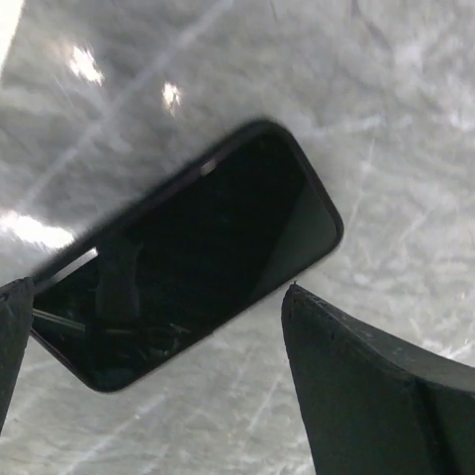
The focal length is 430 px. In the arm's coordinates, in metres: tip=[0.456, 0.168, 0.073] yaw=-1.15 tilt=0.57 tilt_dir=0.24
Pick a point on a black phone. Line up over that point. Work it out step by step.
Black phone: at (164, 272)
Where the gripper would land: (149, 244)
Error right in the image ≈ 0.008 m
Error up in the image ≈ -0.014 m
Image right, in the arm's axes = (cos(yaw), sin(yaw)) = (cos(-1.15), sin(-1.15)) = (0.408, -0.913)
Image up, in the arm's axes = (-sin(yaw), cos(yaw)) = (0.913, 0.408)
Move = error right × image right + error up × image up = 0.008 × (0.408, -0.913) + (-0.014) × (0.913, 0.408) = (-0.010, -0.013) m
New position = tip + move = (0.456, 0.168) + (-0.010, -0.013) = (0.446, 0.155) m
Distance to move = √((-0.010)² + (-0.013)²) = 0.016 m
Lined up already (within 0.02 m)? 0.016 < 0.02, so yes
